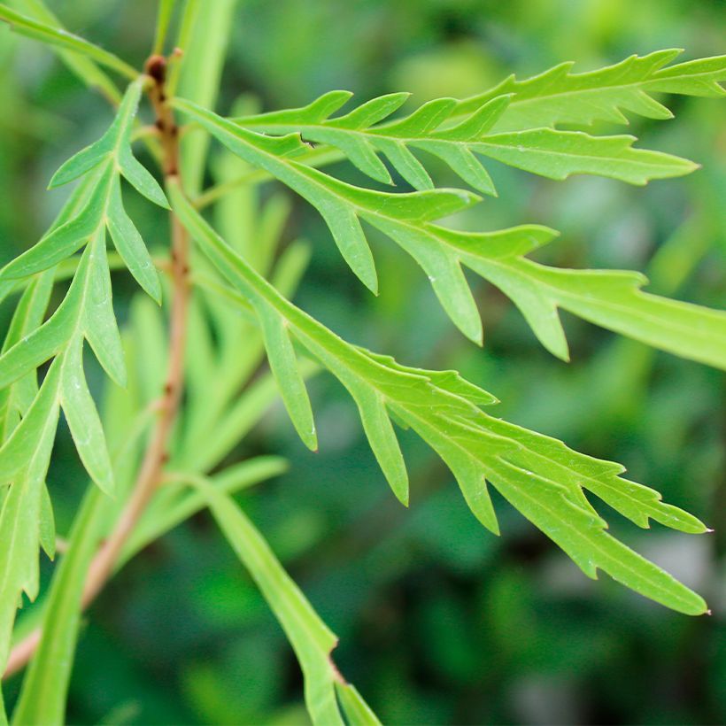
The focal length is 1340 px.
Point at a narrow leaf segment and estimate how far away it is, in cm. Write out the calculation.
Location: (474, 440)
Edge pixels: (169, 188), (705, 604)
Size in the image = sqrt((705 - 169)**2 + (604 - 188)**2) = 678 px
Real size ~ 9.0 cm
Depth = focal length * real size / size in the image = 1340 * 9.0 / 678 = 17.8 cm
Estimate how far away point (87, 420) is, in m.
0.18
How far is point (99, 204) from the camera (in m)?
0.19
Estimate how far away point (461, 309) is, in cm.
17.8
